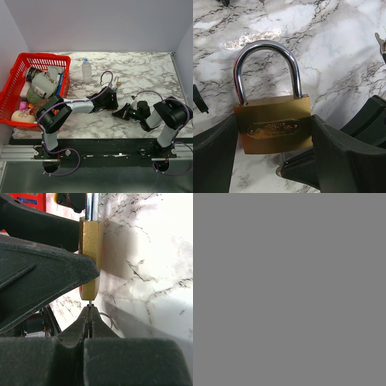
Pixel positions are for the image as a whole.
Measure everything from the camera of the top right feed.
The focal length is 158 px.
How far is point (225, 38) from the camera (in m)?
0.137
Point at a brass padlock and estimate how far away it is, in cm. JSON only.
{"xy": [272, 128], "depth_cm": 13.9}
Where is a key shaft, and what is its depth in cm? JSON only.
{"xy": [284, 159], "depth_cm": 16.9}
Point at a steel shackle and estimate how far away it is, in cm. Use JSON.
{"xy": [266, 44], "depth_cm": 12.0}
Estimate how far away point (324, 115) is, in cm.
20.3
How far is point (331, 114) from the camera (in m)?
0.208
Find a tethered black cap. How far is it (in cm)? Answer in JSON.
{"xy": [196, 98], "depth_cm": 11.1}
